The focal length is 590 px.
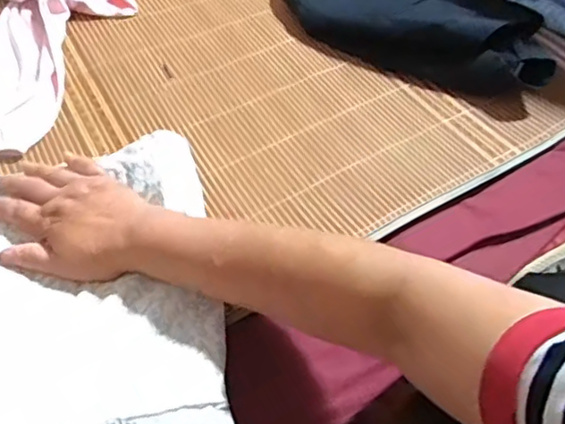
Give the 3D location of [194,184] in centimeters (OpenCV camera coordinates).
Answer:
(-8.5, -2.7, 56.2)

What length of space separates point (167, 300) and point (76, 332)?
7.4 cm

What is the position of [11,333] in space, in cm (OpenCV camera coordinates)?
(-21.3, 9.3, 46.5)

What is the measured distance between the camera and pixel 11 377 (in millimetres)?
444

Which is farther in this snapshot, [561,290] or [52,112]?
[52,112]

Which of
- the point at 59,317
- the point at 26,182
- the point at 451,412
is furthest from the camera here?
the point at 26,182

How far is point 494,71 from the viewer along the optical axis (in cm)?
65.3

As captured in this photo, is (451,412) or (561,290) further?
(561,290)

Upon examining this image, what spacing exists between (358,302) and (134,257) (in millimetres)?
188

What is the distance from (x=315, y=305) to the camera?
1.358 ft

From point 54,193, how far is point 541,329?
1.315 ft

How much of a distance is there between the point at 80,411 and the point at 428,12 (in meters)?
0.563

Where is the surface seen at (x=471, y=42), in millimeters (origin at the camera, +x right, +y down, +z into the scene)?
(211, -191, 652)

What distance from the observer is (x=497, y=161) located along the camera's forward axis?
2.072ft

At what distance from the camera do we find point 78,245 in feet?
1.604

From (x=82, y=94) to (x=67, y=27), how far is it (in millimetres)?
123

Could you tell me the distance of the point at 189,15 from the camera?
753mm

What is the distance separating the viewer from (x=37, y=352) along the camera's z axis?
0.457 metres

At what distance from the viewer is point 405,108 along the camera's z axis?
67.3cm

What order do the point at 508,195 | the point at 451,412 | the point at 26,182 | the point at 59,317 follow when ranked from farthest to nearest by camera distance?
the point at 508,195
the point at 26,182
the point at 59,317
the point at 451,412

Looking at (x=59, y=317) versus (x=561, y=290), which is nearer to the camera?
(x=59, y=317)

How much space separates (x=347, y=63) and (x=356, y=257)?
14.70 inches

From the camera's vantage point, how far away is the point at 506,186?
1.979 ft
